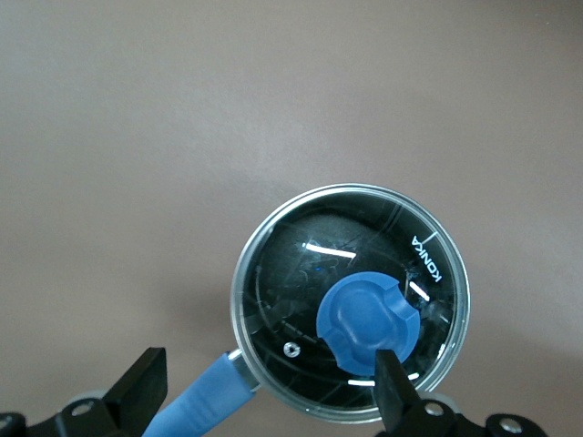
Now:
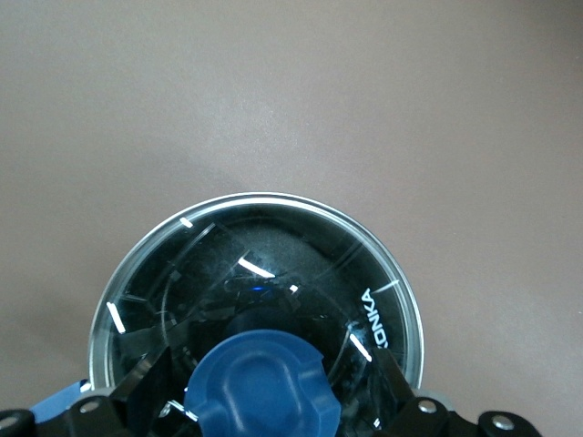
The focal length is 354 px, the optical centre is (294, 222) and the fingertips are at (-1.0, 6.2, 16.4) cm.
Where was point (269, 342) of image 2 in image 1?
[360, 281]
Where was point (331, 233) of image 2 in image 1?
[374, 205]
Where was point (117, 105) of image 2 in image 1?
[185, 151]
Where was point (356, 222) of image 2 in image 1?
[394, 190]
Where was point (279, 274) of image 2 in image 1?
[340, 248]
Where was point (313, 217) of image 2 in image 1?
[358, 195]
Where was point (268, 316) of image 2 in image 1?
[347, 273]
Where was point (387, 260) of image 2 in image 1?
[425, 215]
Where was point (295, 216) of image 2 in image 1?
[343, 199]
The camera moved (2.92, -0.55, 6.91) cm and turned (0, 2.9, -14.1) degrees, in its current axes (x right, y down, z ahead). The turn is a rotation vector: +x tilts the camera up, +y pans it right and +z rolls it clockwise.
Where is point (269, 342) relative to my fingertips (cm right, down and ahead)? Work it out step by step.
Match in image 1: (360, 281)
Lens distortion: small
Without the rotation = (360, 281) rotated by (0, -2.9, 14.1) degrees = (326, 293)
Shift in x = 326 - 269 = 57 px
Pixels from centre = 326 - 294 = 32 px
Depth = (focal length * move right - pixels from centre * move ahead) / shift = (354 * 2.92 - 32 * 6.91) / 57 = (1033.68 - 221.12) / 57 = 812.56 / 57 = 14.3 cm
Right of the camera = (x - centre x) * depth / focal length = (269 - 294) * 14.3 / 354 = -1.0 cm
Down from the camera = (y - centre y) * depth / focal length = (342 - 222) * 14.3 / 354 = 4.8 cm
From the fingertips = (right, down, depth) - fingertips = (-1.0, 4.8, 14.3) - (-1.0, 6.2, 16.4) = (0.0, -1.4, -2.1) cm
Would the fingertips close on that exact spot? maybe
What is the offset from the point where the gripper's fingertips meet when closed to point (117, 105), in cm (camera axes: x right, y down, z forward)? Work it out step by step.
Match in image 1: (185, 151)
Lens distortion: small
Without the rotation = (185, 151) rotated by (0, -2.9, 14.1) degrees = (186, 123)
Shift in x = 186 - 117 = 69 px
Pixels from centre = 186 - 294 = -108 px
Depth = (focal length * move right - pixels from centre * move ahead) / shift = (354 * 2.92 - (-108) * 6.91) / 69 = (1033.68 - (-746.28)) / 69 = 1779.96 / 69 = 25.8 cm
Right of the camera = (x - centre x) * depth / focal length = (117 - 294) * 25.8 / 354 = -12.9 cm
Down from the camera = (y - centre y) * depth / focal length = (105 - 222) * 25.8 / 354 = -8.5 cm
From the fingertips = (right, down, depth) - fingertips = (-12.9, -8.5, 25.8) - (-1.0, 6.2, 16.4) = (-11.9, -14.7, 9.4) cm
Would the fingertips close on that exact spot? no
